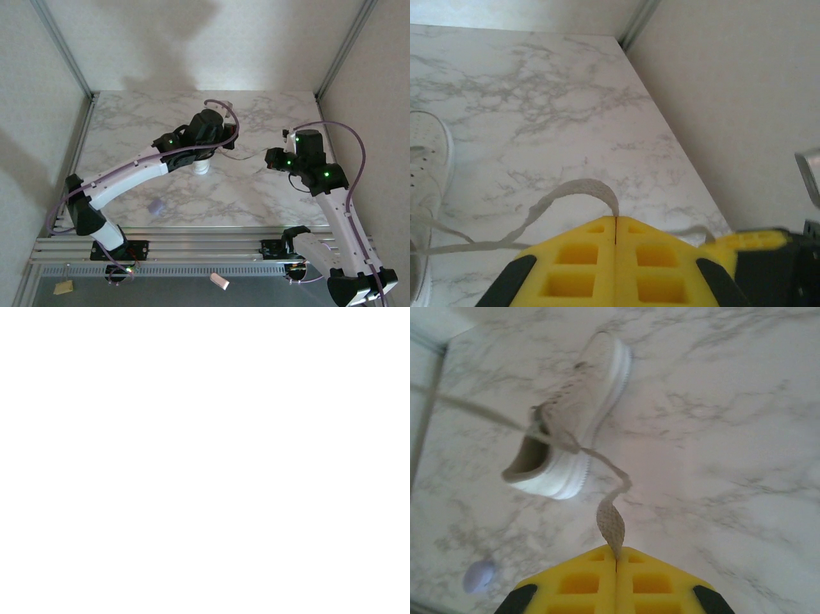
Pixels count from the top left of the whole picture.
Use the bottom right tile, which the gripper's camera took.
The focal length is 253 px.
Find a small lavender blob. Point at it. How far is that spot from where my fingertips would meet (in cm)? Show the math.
Where the fingertips would meet: at (616, 559), depth ~ 9.3 cm
Small lavender blob: at (479, 575), depth ~ 43.3 cm
Forward = object depth - fingertip depth = 43.3 - 9.3 = 34.0 cm
Right of the fingertips ~ -23.5 cm
Down from the fingertips ~ 16.0 cm
Straight-line distance = sqrt(forward**2 + right**2 + down**2) = sqrt(34.0**2 + (-23.5)**2 + 16.0**2) = 44.3 cm
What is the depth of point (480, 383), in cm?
62.8
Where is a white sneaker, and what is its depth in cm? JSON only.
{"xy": [570, 416], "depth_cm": 34.8}
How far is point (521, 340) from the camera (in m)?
0.587
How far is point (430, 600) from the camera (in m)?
0.515
